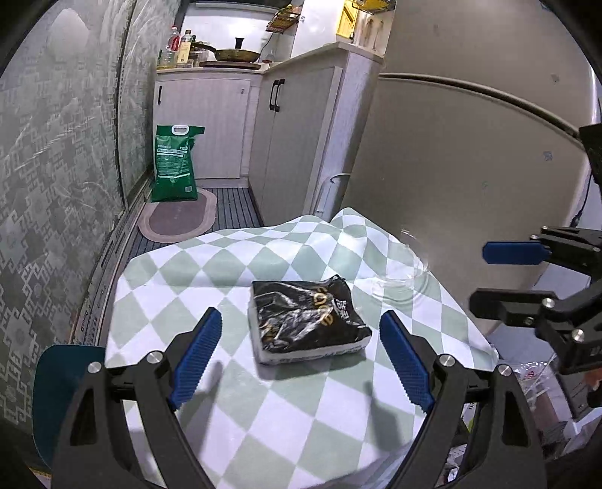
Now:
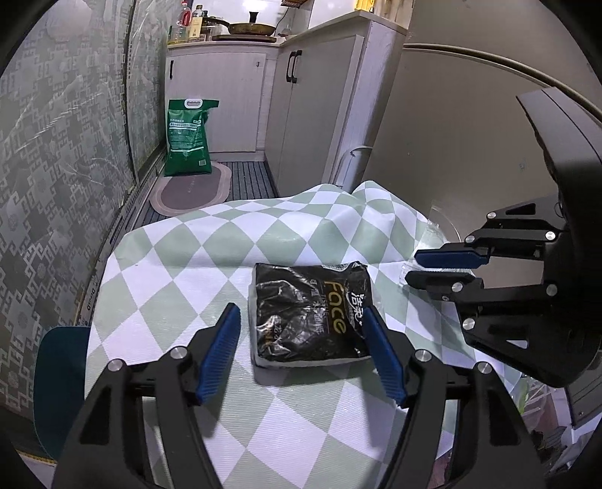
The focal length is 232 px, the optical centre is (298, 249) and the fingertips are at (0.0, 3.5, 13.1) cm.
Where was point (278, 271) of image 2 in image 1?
[272, 285]
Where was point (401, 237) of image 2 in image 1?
[374, 257]
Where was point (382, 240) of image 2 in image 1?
[355, 260]
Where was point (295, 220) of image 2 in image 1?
[279, 247]
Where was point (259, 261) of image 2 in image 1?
[254, 280]
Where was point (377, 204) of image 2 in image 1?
[352, 229]
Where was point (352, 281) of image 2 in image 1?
[334, 289]
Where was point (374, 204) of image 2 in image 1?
[350, 230]
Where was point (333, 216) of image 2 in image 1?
[311, 242]
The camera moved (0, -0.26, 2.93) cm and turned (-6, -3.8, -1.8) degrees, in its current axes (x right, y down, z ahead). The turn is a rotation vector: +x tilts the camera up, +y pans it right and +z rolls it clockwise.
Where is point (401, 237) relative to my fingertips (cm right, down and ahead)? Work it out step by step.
Same point in image 1: (374, 257)
Lens distortion: too large to triangulate
Depth by eye ≈ 18.8 cm
Right of the camera ≈ 9.0 cm
Down from the camera ≈ -1.0 cm
From the fingertips = (right, down, depth) - fingertips = (9.0, -1.0, 18.8) - (0.0, 3.5, 13.1) = (9.0, -4.5, 5.7) cm
Is that point where the fingertips would close? no
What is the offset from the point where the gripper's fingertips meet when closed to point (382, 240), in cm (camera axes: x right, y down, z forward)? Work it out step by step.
Same point in image 1: (355, 260)
Lens distortion: too large to triangulate
Depth by eye ≈ 18.0 cm
Right of the camera ≈ 6.8 cm
Down from the camera ≈ -0.7 cm
From the fingertips = (right, down, depth) - fingertips = (6.8, -0.7, 18.0) - (0.0, 3.5, 13.1) = (6.8, -4.2, 4.9) cm
Is that point where the fingertips would close? no
